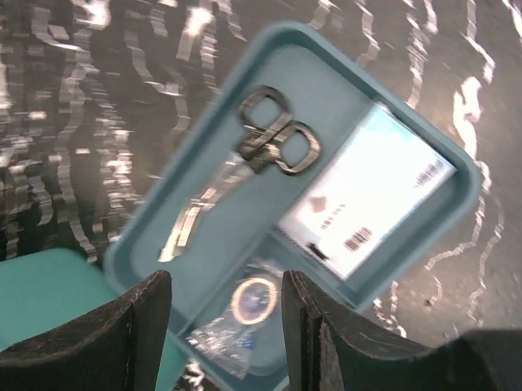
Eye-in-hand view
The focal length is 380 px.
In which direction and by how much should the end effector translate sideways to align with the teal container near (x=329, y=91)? 6.4 centimetres to the right
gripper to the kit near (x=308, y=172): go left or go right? Right
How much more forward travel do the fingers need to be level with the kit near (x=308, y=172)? About 11.1 centimetres
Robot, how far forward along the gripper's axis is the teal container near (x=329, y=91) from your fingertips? About 14.1 centimetres
